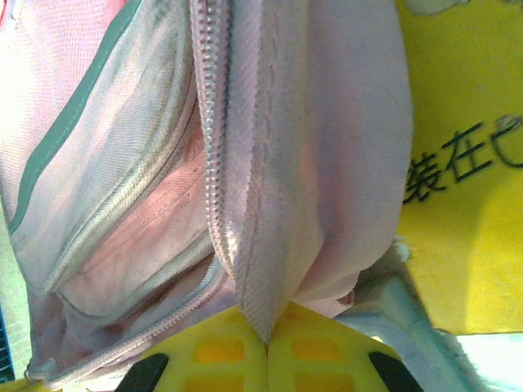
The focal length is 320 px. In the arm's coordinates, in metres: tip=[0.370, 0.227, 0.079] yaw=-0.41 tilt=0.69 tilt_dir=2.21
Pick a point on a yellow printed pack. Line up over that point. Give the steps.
Yellow printed pack: pixel (466, 163)
Going straight down, the gripper lands at: (300, 294)
Error right in the image ≈ 0.044 m
Error up in the image ≈ 0.043 m
Image right, in the arm's axes = (cos(yaw), sin(yaw)) = (cos(-0.41), sin(-0.41)) = (0.917, -0.399)
Image up, in the arm's axes = (-sin(yaw), cos(yaw)) = (0.399, 0.917)
Move = error right * image right + error up * image up = 0.044 * (0.917, -0.399) + 0.043 * (0.399, 0.917) = (0.058, 0.022) m
Goal = tip + move = (0.370, 0.227) + (0.058, 0.022) = (0.428, 0.249) m
Length of the move = sqrt(0.058^2 + 0.022^2) = 0.062 m
Lined up already (within 0.02 m)? 0.062 >= 0.02, so no
